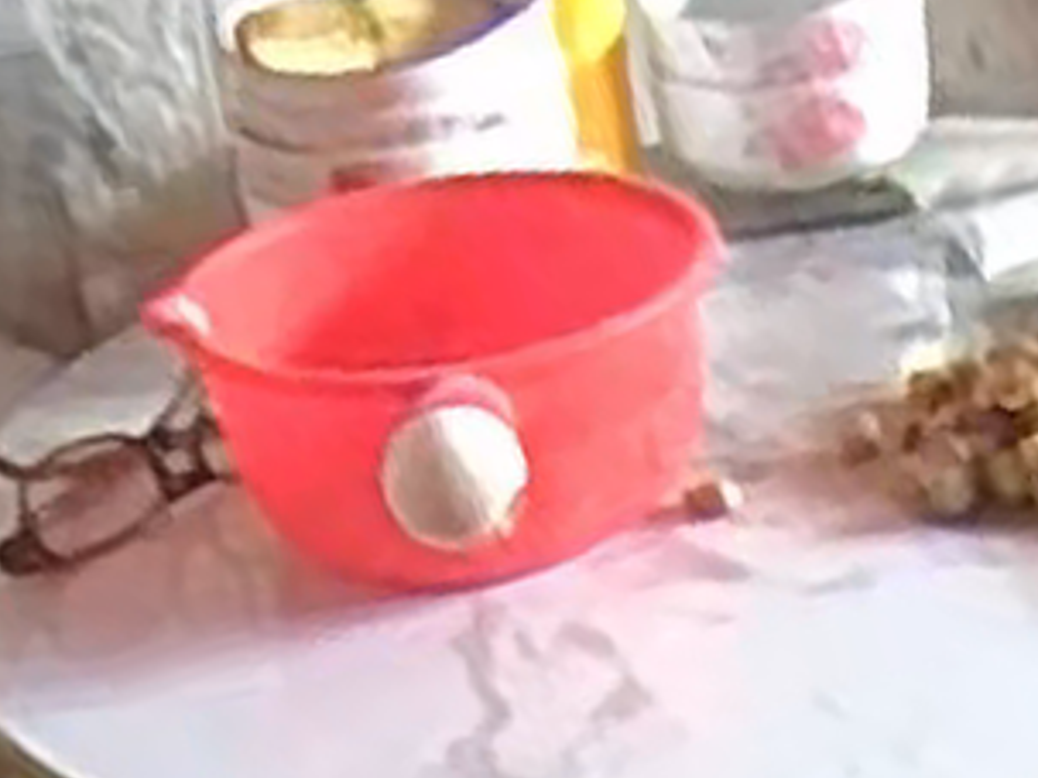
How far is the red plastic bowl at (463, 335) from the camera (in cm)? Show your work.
Endpoints: (148, 328), (706, 328)
Physical span ≈ 18.8 cm
Span in the image = 706 - 148 = 558 px
Focal length ≈ 2710 px
Depth = focal length × physical span / span in the image = 2710 × 18.8 / 558 = 91.3 cm
